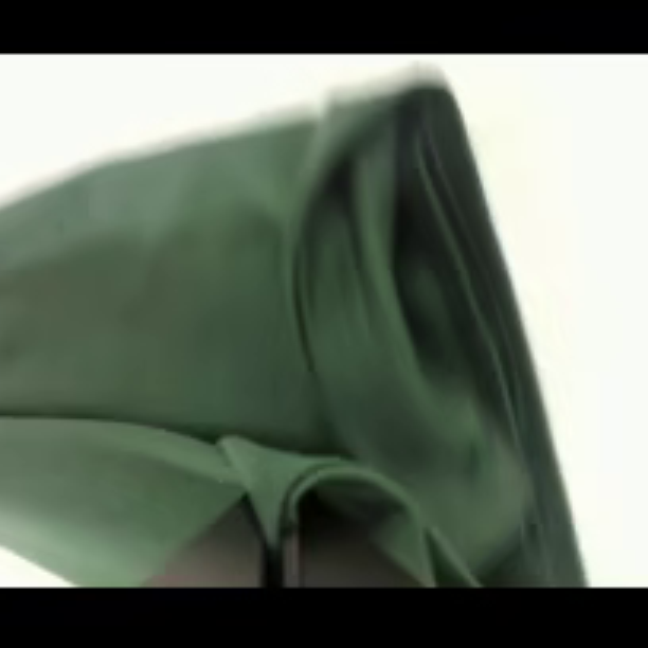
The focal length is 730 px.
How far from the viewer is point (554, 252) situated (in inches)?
8.80

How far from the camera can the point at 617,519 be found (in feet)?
0.731

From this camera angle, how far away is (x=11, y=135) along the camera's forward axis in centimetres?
38.6

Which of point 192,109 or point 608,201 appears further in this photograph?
point 192,109

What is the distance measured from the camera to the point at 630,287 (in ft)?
0.695

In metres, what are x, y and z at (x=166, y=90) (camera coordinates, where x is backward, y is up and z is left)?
(-0.314, 0.100, 0.068)

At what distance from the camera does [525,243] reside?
229 mm

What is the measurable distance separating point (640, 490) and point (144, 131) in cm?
24.3

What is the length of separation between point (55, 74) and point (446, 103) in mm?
217

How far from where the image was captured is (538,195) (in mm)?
225

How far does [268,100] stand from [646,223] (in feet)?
0.470

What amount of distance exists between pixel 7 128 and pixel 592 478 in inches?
13.21

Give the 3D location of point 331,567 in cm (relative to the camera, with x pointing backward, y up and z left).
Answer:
(-13.7, -4.6, -0.2)

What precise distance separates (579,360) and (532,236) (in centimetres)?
4.0

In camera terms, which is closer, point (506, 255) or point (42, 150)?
point (506, 255)

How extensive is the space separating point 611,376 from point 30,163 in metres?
0.305

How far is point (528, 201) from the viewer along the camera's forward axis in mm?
227

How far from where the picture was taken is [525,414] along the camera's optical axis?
23.5 cm

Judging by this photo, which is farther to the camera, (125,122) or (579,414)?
(125,122)

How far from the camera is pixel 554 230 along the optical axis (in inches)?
8.78

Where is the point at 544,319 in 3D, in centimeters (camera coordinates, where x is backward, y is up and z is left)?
(-22.8, 0.1, -6.7)
